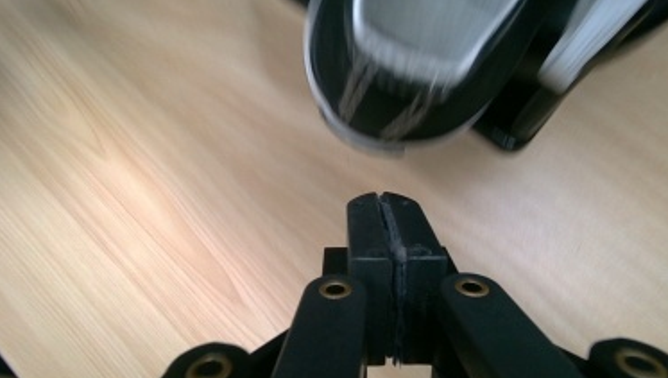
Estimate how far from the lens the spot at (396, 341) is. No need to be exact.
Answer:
The camera's distance to the spot at (396, 341) comes out to 82 mm.
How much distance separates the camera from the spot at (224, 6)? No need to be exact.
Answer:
The depth of the spot at (224, 6) is 314 mm.
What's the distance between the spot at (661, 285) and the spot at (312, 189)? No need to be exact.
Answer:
The direct distance between the spot at (661, 285) and the spot at (312, 189) works out to 222 mm.
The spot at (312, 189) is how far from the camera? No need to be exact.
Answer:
The camera sees the spot at (312, 189) at a depth of 261 mm.
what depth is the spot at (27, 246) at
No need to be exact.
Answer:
Seen from the camera, the spot at (27, 246) lies at a depth of 266 mm.
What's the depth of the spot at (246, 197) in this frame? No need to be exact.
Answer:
From the viewpoint of this photo, the spot at (246, 197) is 263 mm away.
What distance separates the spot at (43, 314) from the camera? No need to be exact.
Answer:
The spot at (43, 314) sits 251 mm from the camera.
